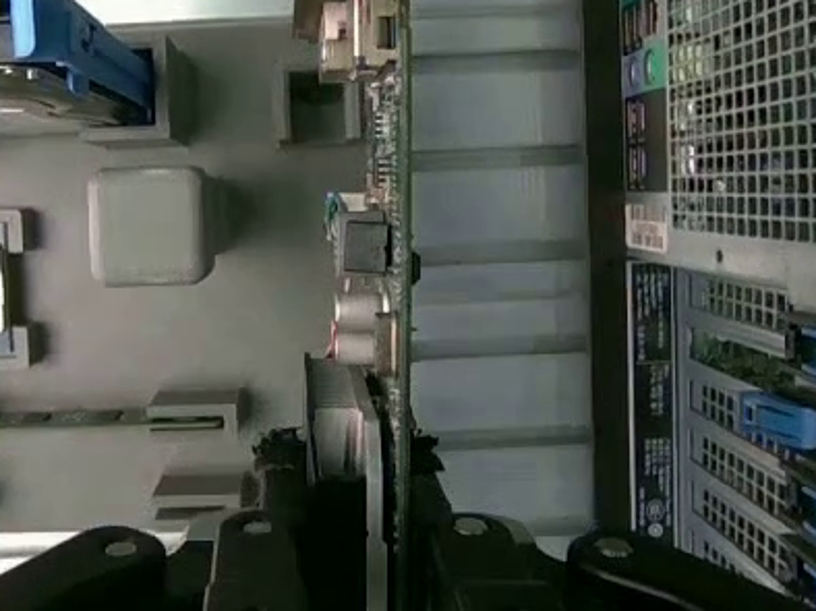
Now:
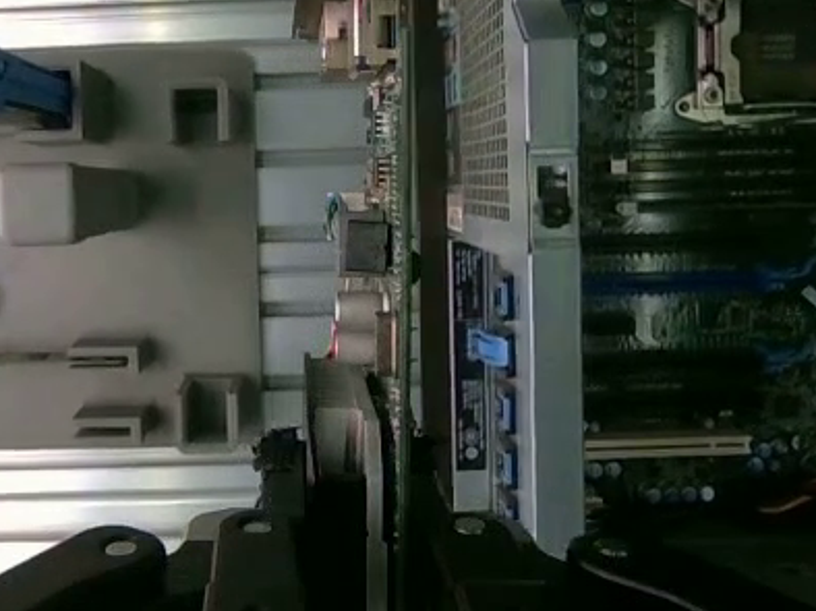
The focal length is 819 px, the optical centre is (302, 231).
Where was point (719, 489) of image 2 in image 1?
out of view
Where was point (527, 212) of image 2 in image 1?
out of view
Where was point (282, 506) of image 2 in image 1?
on the gripper
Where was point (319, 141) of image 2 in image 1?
[457, 140]
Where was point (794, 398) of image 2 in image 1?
out of view
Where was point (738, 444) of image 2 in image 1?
out of view
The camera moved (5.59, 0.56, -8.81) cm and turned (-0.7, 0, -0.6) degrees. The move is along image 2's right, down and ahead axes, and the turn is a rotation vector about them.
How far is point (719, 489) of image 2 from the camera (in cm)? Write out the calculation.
Match in image 1: out of view, so can't triangulate
Depth ≈ 41.2 cm
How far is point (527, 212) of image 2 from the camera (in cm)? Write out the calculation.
Match in image 1: out of view, so can't triangulate
Depth ≈ 26.3 cm
